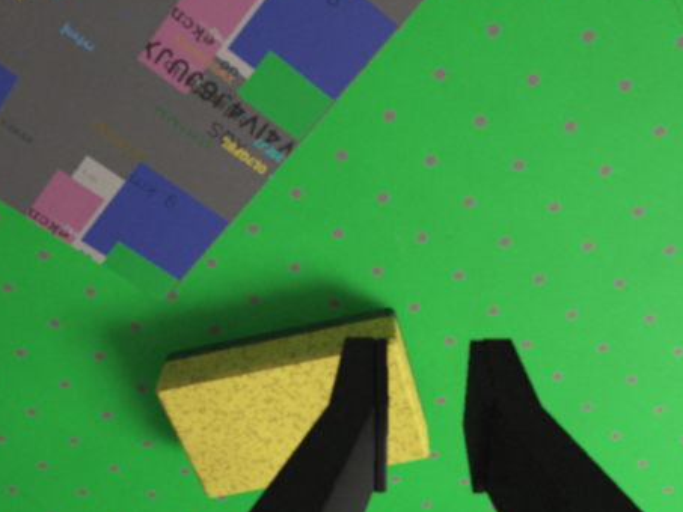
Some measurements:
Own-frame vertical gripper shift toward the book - up
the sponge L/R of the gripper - left
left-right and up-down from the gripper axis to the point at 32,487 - left 18.6 cm / down 21.7 cm
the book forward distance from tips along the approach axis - 14.7 cm
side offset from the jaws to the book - left 8.2 cm
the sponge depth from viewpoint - 32.7 cm
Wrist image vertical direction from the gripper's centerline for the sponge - down
